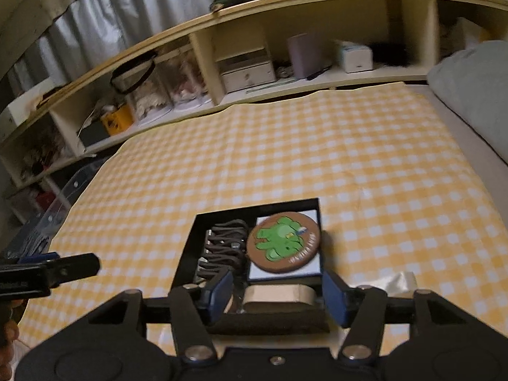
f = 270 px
With the round wooden disc as the reference, the grey cushion located at x=500, y=102 lies to the right in the picture.
The grey cushion located at x=500, y=102 is the target; the vertical direction the round wooden disc needs to travel in the image is up.
